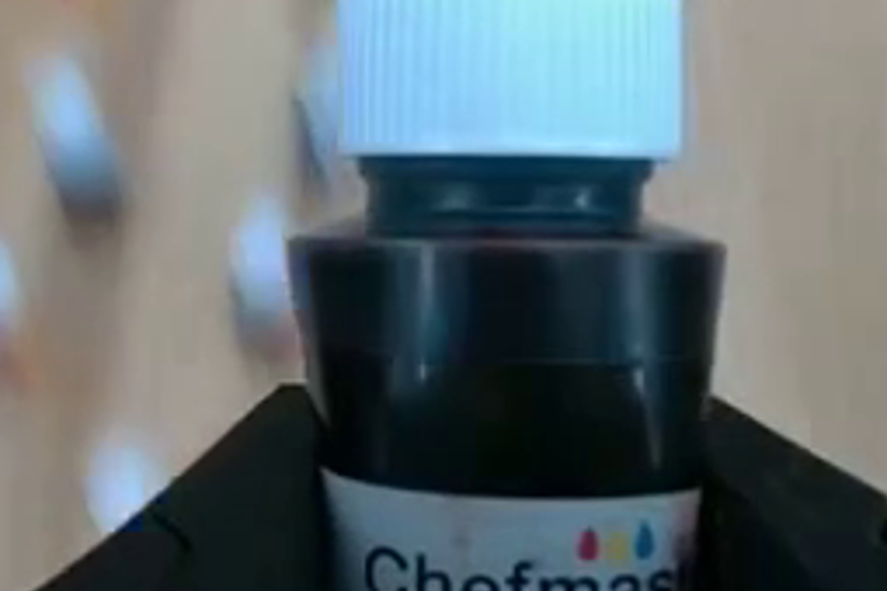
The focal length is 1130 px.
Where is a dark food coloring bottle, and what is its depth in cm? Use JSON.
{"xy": [509, 304], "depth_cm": 7.7}
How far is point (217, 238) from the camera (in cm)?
32.7
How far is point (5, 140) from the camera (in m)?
0.339
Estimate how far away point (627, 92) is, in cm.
8.4
